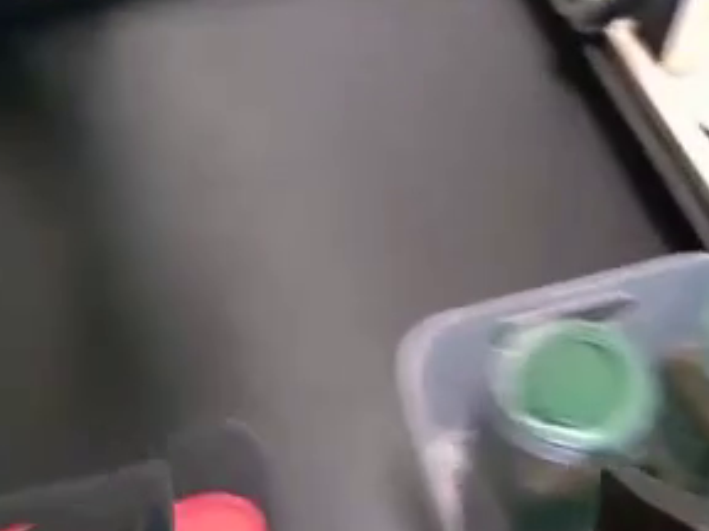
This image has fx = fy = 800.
- If the green-lidded jar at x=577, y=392 were shoved to the right across the picture, would it head toward the edge or the middle?
- The edge
- If you stood in front of the camera facing into its lens, which hand would be on the side of the green-lidded jar: left or right?
- Left
